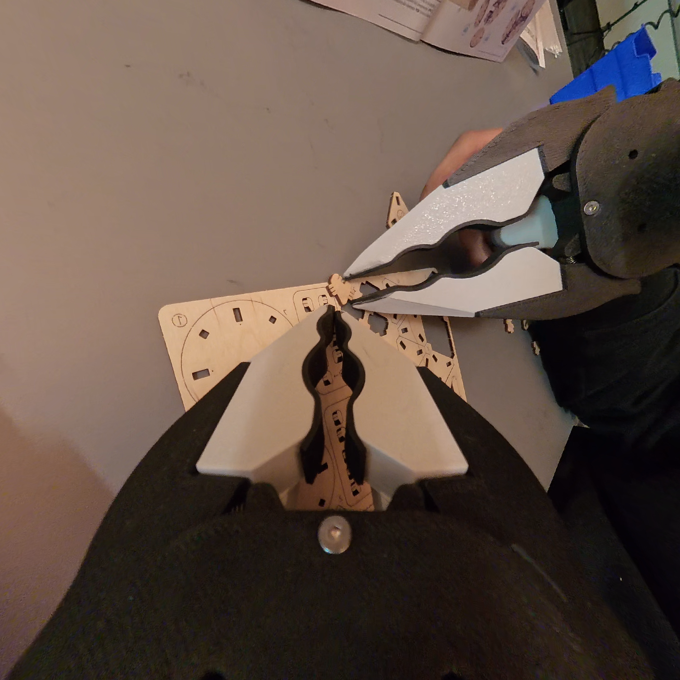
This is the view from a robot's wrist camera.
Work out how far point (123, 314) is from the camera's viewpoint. 102 mm
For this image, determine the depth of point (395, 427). 75 mm
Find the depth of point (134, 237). 107 mm
